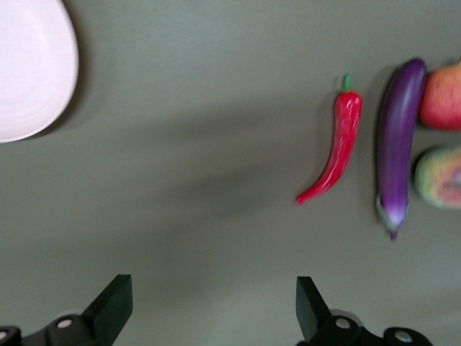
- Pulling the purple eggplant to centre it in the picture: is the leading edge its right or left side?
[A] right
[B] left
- B
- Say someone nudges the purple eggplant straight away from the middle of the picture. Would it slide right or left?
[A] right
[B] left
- A
